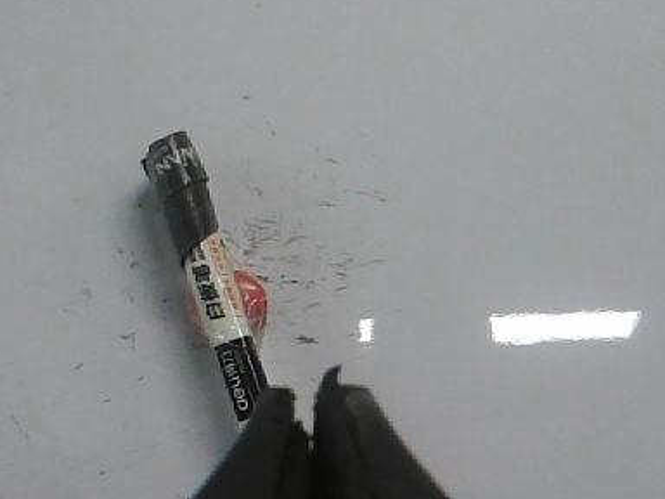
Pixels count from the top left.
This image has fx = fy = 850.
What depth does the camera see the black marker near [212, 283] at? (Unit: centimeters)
approximately 30.4 cm

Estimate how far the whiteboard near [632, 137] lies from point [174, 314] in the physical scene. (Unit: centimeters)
approximately 19.5 cm

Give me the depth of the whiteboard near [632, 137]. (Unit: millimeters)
approximately 343 mm

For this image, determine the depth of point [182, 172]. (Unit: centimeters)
approximately 30.7 cm

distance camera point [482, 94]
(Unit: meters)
approximately 0.345 m

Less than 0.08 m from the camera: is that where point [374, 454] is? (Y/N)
N

